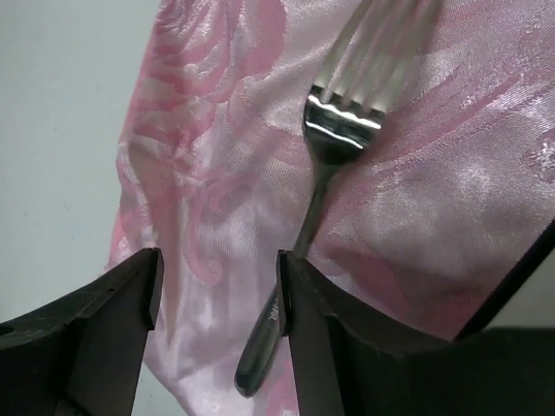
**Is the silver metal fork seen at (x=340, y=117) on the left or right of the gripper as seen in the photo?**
Right.

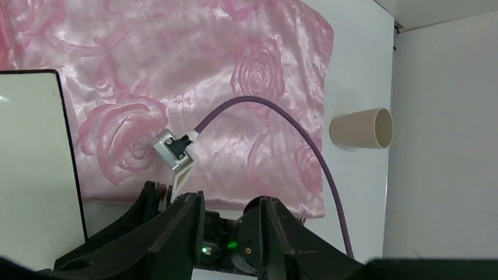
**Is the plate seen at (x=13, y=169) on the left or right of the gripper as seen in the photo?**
Left.

